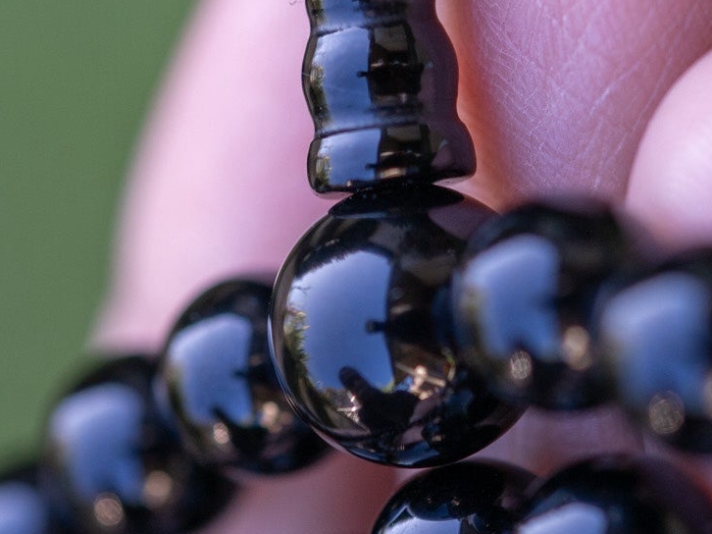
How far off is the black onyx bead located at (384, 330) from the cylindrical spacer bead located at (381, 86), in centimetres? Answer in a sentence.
The cylindrical spacer bead located at (381, 86) and the black onyx bead located at (384, 330) sit about 1.0 centimetres from each other.
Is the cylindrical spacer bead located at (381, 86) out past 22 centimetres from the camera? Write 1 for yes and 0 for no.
0
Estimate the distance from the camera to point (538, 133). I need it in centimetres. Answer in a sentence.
From the viewpoint of this photo, point (538, 133) is 11.3 centimetres away.
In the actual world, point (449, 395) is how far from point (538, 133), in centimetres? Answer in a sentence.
The direct distance between point (449, 395) and point (538, 133) works out to 1.5 centimetres.
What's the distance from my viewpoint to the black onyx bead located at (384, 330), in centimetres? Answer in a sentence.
The estimated depth of the black onyx bead located at (384, 330) from the camera is 10.1 centimetres.
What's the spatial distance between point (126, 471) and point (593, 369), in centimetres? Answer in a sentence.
The straight-line distance between point (126, 471) and point (593, 369) is 2.7 centimetres.
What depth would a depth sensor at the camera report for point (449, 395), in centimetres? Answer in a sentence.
The estimated depth of point (449, 395) from the camera is 10.2 centimetres.
